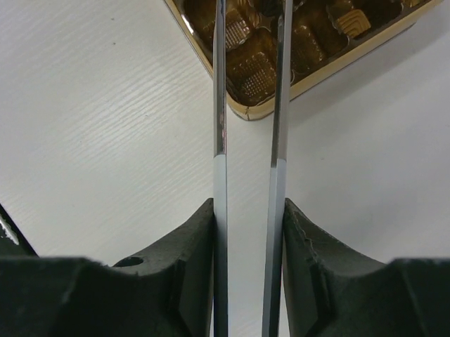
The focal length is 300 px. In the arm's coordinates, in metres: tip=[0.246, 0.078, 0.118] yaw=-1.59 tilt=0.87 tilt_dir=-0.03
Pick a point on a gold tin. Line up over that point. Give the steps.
Gold tin: at (342, 27)
Spot straight below the gripper: (248, 186)
Offset right in the image ≈ 0.067 m
Offset up in the image ≈ 0.117 m
Image right, in the arm's axes = (cos(yaw), sin(yaw)) = (cos(-1.59), sin(-1.59)) = (-0.019, -1.000)
Image up, in the arm's axes = (-sin(yaw), cos(yaw)) = (1.000, -0.019)
Move = offset right × image right + offset up × image up = 0.067 × (-0.019, -1.000) + 0.117 × (1.000, -0.019) = (0.116, -0.069) m
Target = tip + move = (0.246, 0.078) + (0.116, -0.069) = (0.362, 0.009) m
Length of the move = √(0.116² + (-0.069)²) = 0.135 m
Lined up already (within 0.02 m)? 0.135 ≥ 0.02, so no
